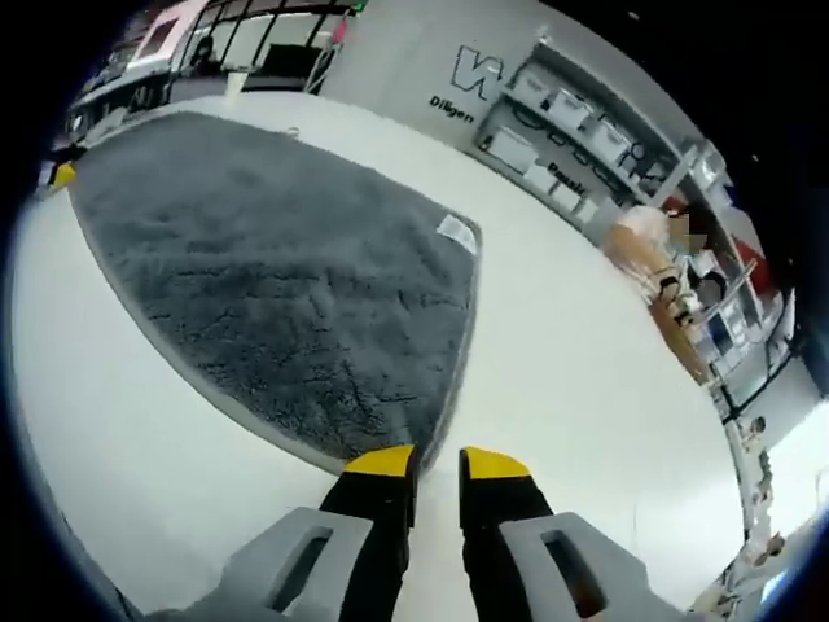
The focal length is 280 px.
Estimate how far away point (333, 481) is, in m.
0.10
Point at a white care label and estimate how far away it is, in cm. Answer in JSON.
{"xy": [450, 227], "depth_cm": 30.9}
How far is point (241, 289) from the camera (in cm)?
13.2
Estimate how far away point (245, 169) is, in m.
0.21
